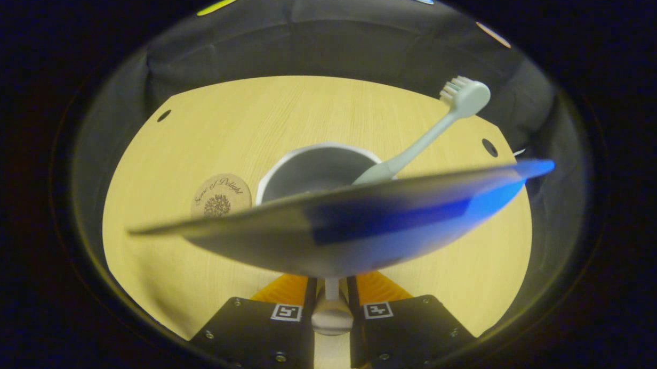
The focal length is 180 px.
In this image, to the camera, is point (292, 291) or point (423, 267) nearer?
point (292, 291)

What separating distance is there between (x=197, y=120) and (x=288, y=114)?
22.0cm

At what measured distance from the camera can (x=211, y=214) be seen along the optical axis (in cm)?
17.7

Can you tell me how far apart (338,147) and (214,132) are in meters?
0.265

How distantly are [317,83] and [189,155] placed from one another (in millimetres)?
306

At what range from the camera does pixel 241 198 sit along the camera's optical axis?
189 mm

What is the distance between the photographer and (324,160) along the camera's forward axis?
4.46 inches

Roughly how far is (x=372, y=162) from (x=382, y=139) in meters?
0.161

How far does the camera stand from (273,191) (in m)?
0.099

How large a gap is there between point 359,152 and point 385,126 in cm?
19.1

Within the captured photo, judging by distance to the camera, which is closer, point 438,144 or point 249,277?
point 249,277

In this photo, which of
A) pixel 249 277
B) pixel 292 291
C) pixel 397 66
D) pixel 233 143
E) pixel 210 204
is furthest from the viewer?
pixel 397 66

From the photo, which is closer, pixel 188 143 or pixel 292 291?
pixel 292 291

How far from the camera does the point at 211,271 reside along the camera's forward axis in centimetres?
14.7

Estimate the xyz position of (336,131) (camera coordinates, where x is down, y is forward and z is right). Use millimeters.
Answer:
(-91, 246, 12)

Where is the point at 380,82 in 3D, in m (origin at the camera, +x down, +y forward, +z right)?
(-0.330, 0.387, 0.145)

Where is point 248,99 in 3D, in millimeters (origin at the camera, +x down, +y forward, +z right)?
(-204, 289, -167)

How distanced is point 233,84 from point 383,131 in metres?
0.411

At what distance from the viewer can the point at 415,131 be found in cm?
25.6

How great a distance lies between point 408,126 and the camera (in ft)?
0.855

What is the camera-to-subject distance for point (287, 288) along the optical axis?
0.303ft

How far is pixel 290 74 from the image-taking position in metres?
0.408

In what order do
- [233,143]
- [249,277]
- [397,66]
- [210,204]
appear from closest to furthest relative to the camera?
[249,277] → [210,204] → [233,143] → [397,66]
